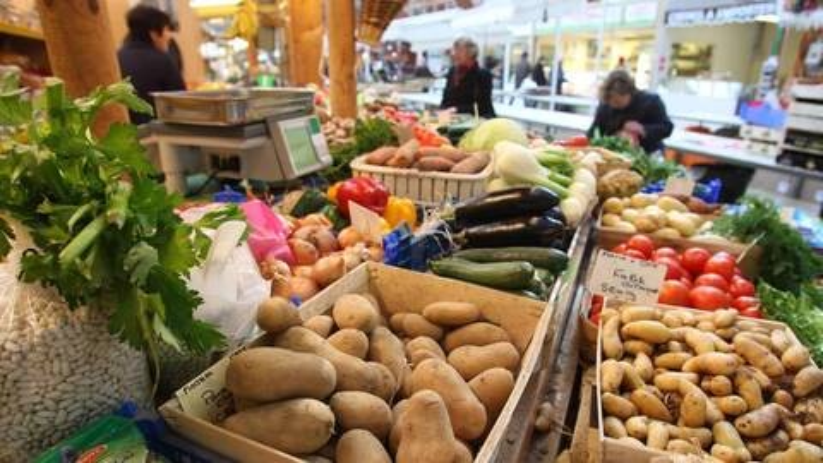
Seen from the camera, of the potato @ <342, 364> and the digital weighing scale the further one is the digital weighing scale.
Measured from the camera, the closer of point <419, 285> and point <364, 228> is point <419, 285>.
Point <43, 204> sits 0.56 m from the camera.
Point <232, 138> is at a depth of 1.34 m.
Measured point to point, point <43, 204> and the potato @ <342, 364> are 0.32 m apart.
